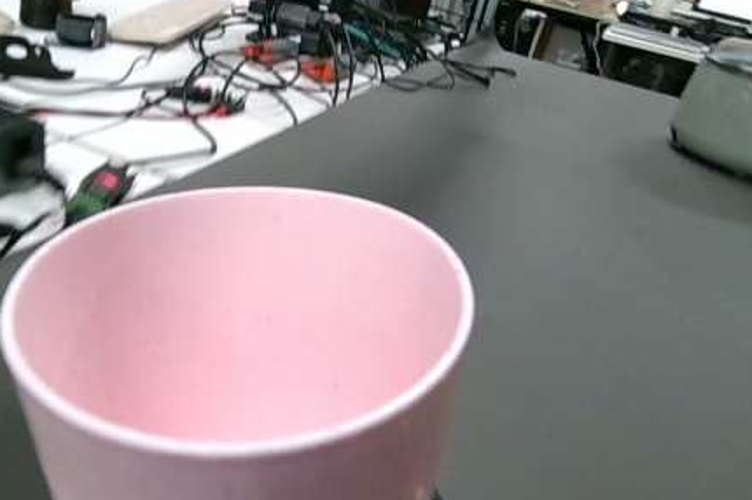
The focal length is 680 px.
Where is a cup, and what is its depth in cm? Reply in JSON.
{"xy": [240, 397], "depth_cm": 14.6}
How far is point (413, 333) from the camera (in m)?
0.12
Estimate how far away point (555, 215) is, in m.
0.71
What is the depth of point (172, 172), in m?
0.66
